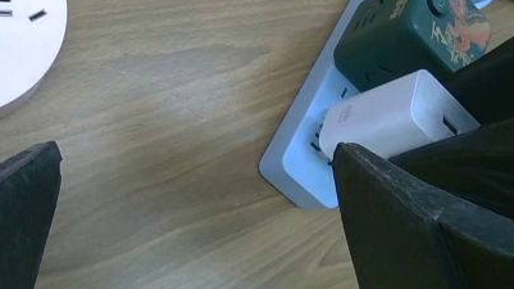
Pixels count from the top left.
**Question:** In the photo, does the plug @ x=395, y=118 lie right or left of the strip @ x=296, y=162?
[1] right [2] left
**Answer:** [1]

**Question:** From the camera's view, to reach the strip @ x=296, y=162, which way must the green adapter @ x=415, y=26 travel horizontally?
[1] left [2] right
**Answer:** [1]

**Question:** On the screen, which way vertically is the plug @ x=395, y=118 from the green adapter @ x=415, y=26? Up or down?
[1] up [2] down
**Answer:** [2]

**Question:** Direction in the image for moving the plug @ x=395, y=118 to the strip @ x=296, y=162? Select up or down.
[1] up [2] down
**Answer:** [2]

